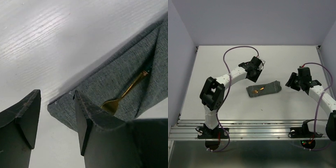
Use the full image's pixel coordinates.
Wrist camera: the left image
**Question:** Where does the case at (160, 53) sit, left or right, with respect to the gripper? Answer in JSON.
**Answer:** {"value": "right"}

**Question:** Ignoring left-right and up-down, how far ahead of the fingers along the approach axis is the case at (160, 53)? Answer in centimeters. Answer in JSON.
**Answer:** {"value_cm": 5.0}

